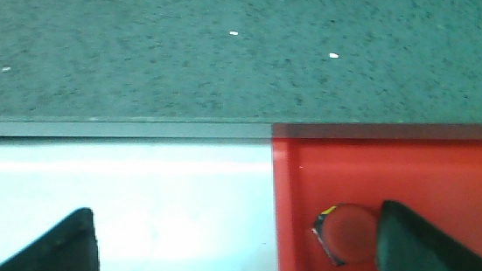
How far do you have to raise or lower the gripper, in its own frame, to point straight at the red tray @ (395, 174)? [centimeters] In the gripper's own frame, the vertical correction needed to align with the red tray @ (395, 174) is 10.0 cm down.
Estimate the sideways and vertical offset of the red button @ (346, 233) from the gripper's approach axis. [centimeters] The sideways and vertical offset from the gripper's axis to the red button @ (346, 233) is 6.8 cm to the right and 9.6 cm down.
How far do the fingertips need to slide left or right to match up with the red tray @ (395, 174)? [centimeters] It's 13.0 cm to the right.
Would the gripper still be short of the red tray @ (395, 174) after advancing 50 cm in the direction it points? no
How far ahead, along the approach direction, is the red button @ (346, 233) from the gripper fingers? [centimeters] About 13.9 cm, forward only.
